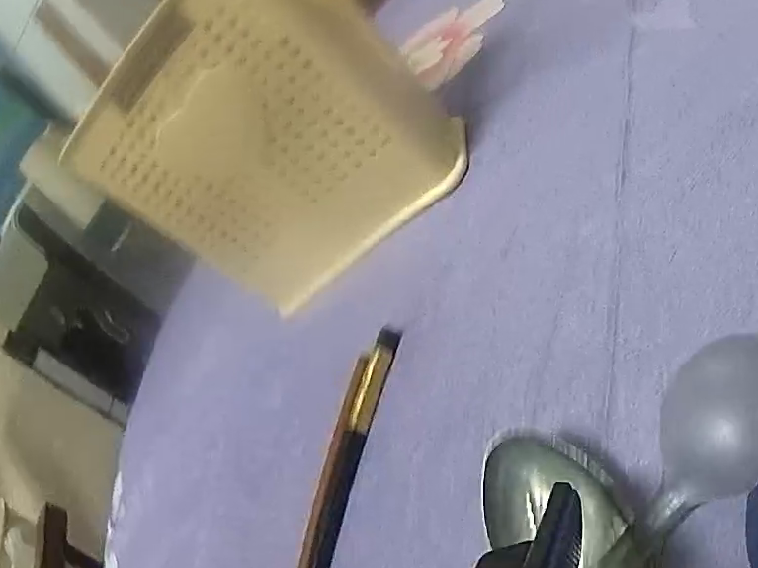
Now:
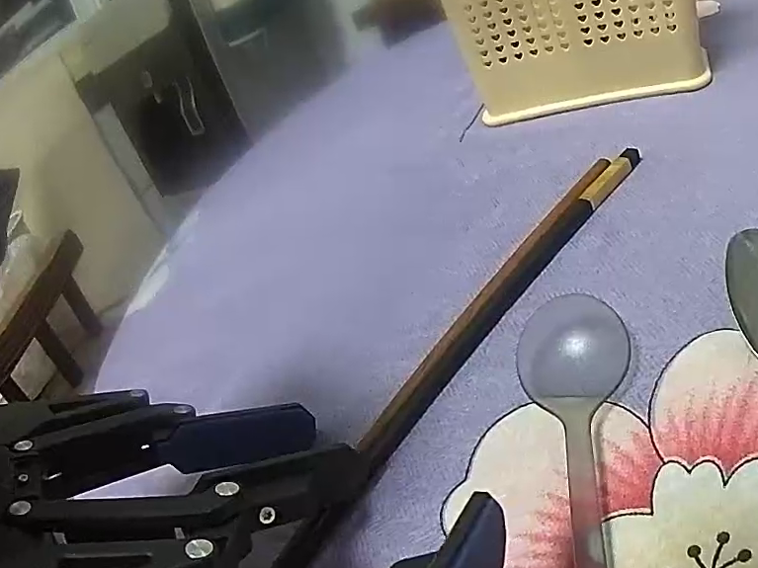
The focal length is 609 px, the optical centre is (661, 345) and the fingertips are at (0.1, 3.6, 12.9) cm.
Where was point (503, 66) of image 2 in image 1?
[261, 261]
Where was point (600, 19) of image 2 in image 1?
[311, 173]
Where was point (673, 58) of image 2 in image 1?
[410, 169]
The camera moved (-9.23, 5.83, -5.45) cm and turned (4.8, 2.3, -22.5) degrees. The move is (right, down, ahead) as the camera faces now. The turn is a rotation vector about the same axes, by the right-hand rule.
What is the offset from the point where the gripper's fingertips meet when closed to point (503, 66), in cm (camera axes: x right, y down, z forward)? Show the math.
Same point in image 1: (261, 261)
Lens distortion: too large to triangulate
Depth ≈ 30.0 cm
Right of the camera ≈ -8.7 cm
Down from the camera ≈ -15.2 cm
Offset = (right, down, depth) − fingertips = (-8.7, -15.2, 30.0) − (0.1, 3.6, 12.9) = (-8.8, -18.8, 17.1) cm
If I closed now, would that point be between the fingertips? no
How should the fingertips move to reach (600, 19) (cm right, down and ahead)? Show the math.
Same point in image 1: (311, 173)
Lens distortion: too large to triangulate
Depth ≈ 28.1 cm
Right of the camera ≈ -3.2 cm
Down from the camera ≈ -16.8 cm
Offset = (right, down, depth) − fingertips = (-3.2, -16.8, 28.1) − (0.1, 3.6, 12.9) = (-3.3, -20.4, 15.2) cm
If I closed now, would that point be between the fingertips? no
